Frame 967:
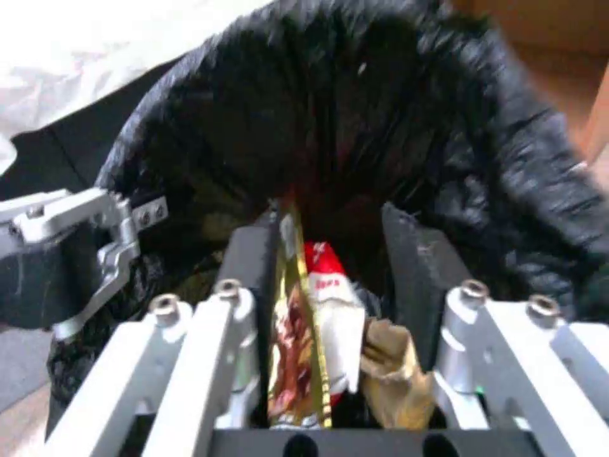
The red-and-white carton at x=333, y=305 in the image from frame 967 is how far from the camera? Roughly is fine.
Close to 12 inches.

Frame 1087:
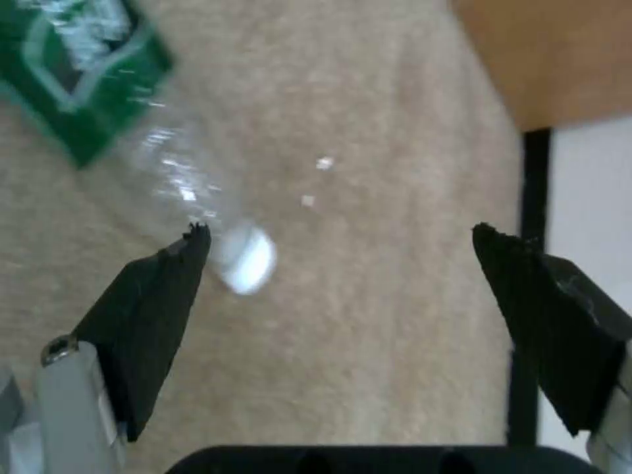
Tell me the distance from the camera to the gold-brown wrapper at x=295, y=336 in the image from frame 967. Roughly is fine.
11 inches.

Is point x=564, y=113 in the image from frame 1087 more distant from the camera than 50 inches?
Nope

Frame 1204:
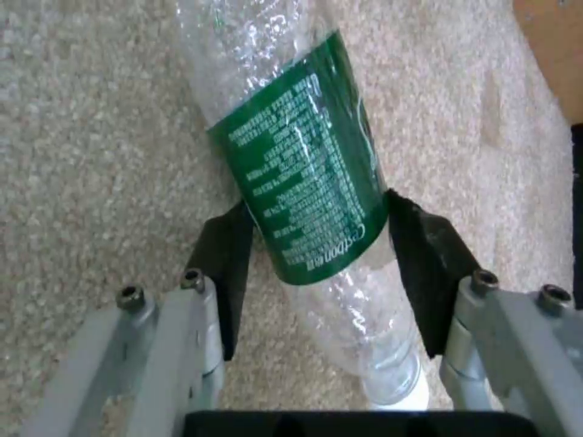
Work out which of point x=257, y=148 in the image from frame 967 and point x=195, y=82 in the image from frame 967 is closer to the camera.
Looks like point x=195, y=82 in the image from frame 967.

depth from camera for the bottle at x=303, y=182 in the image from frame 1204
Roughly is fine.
Depth: 4 inches.

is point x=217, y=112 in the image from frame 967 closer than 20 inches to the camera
Yep

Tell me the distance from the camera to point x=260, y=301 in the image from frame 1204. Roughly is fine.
It's about 6 inches away.

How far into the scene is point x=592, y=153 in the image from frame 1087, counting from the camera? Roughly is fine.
Somewhere near 21 inches.

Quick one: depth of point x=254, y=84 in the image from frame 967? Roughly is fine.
About 8 inches from the camera.

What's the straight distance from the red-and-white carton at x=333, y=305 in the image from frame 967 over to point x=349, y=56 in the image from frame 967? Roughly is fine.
About 7 inches.

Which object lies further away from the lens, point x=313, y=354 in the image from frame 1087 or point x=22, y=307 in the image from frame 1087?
Probably point x=313, y=354 in the image from frame 1087.

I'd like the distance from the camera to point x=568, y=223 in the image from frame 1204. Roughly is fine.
About 19 inches.

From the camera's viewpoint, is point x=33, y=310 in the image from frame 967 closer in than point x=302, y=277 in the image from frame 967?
Yep

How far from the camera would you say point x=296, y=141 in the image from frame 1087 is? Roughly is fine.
That's 9 inches.

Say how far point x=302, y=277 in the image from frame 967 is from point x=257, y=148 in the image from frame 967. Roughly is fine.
approx 4 inches

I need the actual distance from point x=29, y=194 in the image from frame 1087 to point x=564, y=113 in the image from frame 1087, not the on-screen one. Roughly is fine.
Best guess: 27 inches.

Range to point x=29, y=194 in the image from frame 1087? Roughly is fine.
I'd estimate 5 inches.

